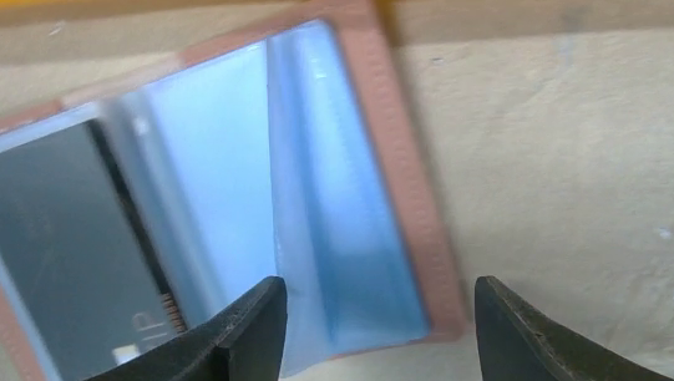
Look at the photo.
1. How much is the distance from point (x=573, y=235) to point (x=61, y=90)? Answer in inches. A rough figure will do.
approx. 6 in
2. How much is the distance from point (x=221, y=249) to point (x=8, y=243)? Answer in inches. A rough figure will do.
approx. 3 in
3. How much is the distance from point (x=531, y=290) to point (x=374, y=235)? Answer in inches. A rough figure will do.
approx. 2 in
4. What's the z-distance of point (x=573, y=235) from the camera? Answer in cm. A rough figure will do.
approx. 15 cm
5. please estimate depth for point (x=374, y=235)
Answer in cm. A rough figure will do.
approx. 16 cm
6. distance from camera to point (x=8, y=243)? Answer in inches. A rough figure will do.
approx. 7 in
